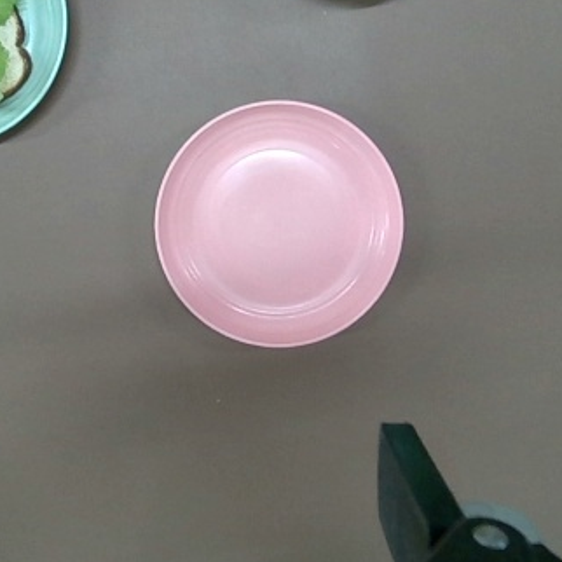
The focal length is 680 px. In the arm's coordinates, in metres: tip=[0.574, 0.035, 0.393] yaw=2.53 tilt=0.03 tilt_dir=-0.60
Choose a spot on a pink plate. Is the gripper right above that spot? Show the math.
Pink plate: pixel (278, 203)
Where the gripper would land: (225, 216)
Offset right in the image ≈ 0.044 m
Offset up in the image ≈ 0.011 m
Image right, in the arm's axes = (cos(yaw), sin(yaw)) = (cos(2.53), sin(2.53)) = (-0.819, 0.574)
Image up, in the arm's axes = (-sin(yaw), cos(yaw)) = (-0.574, -0.819)
Move = offset right × image right + offset up × image up = 0.044 × (-0.819, 0.574) + 0.011 × (-0.574, -0.819) = (-0.042, 0.016) m
New position = tip + move = (0.574, 0.035) + (-0.042, 0.016) = (0.532, 0.051) m
Distance to move = √((-0.042)² + 0.016²) = 0.045 m
Lined up (within 0.02 m)? 0.045 ≥ 0.02, so no
